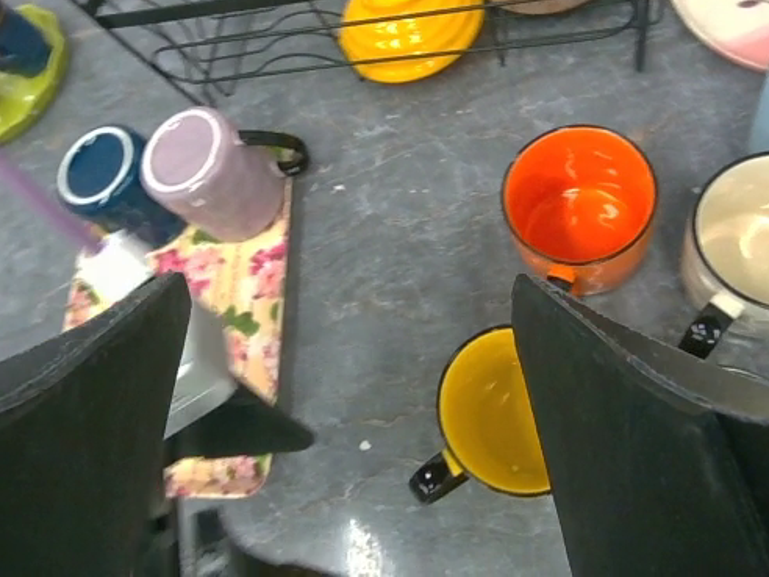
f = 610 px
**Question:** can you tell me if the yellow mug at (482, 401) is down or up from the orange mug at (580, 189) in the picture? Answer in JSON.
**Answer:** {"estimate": "down"}

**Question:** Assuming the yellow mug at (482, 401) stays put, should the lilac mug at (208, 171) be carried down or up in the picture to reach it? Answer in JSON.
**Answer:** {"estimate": "down"}

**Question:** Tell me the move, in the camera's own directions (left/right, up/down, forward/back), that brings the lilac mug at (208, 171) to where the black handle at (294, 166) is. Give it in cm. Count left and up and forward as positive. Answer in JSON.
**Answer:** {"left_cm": -5.7, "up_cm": 0.7, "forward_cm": 6.1}

